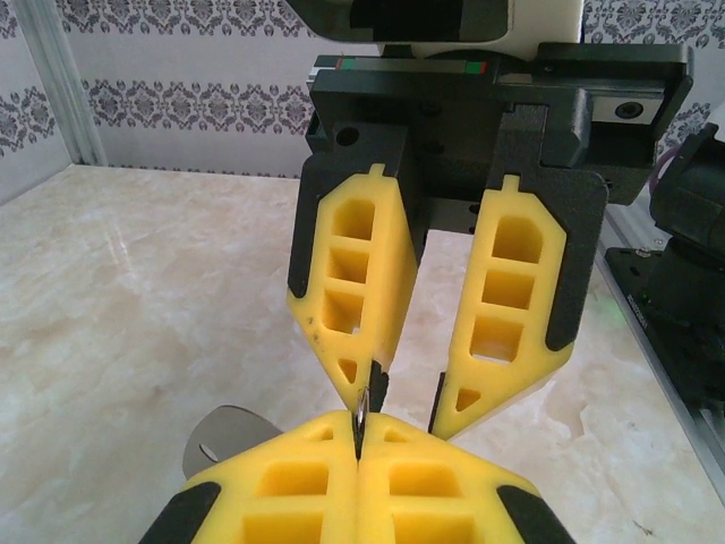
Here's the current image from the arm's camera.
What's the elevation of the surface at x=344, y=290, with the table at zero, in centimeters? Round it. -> Measured up from the table, the surface at x=344, y=290 is at 18 centimeters.
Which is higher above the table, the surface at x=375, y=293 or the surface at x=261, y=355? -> The one that's higher is the surface at x=375, y=293.
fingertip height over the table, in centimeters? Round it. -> The fingertips are 17 centimeters off the table.
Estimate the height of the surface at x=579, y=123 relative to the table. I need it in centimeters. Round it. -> Relative to the table, the height of the surface at x=579, y=123 is 22 centimeters.
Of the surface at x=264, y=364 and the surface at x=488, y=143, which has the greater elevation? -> The one that's higher is the surface at x=488, y=143.
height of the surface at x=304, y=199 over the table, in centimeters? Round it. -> The surface at x=304, y=199 is 20 centimeters above the table.
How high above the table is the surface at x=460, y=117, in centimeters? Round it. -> Relative to the table, the height of the surface at x=460, y=117 is 22 centimeters.
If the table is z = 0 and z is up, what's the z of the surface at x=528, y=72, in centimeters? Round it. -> The surface at x=528, y=72 is 23 centimeters above the table.
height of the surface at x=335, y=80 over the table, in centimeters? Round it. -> Relative to the table, the height of the surface at x=335, y=80 is 22 centimeters.
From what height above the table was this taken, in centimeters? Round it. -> The camera is 25 centimeters above the table.
